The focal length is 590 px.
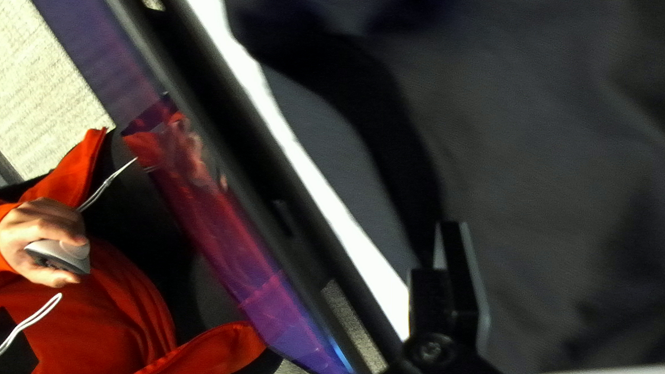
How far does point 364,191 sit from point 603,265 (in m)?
0.093

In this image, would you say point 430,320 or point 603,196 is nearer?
point 430,320

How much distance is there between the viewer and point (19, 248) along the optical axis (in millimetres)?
637

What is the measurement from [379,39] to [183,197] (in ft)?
0.766

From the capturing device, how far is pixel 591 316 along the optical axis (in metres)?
0.193

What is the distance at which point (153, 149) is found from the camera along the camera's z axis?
40.1 cm

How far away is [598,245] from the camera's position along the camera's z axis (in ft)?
0.635

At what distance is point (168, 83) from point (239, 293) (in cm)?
20.4

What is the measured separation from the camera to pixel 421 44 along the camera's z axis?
0.718 feet

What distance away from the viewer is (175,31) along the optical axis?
0.895ft

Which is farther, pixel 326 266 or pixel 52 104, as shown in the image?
pixel 52 104

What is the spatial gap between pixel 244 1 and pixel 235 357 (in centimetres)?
79.0

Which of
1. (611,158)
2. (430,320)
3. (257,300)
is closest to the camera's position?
(430,320)

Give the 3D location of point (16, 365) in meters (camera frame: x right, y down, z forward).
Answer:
(-0.370, 0.212, 0.716)

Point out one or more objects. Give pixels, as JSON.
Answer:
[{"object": "screen", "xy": [232, 233]}]

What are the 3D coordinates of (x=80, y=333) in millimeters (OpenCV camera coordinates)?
(-319, 188, 770)

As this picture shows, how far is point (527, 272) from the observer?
0.209 metres

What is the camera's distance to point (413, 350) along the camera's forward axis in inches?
3.94
